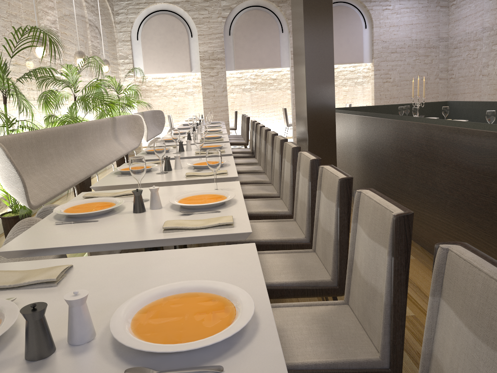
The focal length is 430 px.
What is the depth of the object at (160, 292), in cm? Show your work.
Edge pixels: (109, 328), (254, 304)
True size ~ 33.2 cm
Size in the image = sqrt((254 - 109)**2 + (328 - 304)**2) = 147 px
Depth = focal length * true size / size in the image = 430 * 33.2 / 147 = 97.1 cm
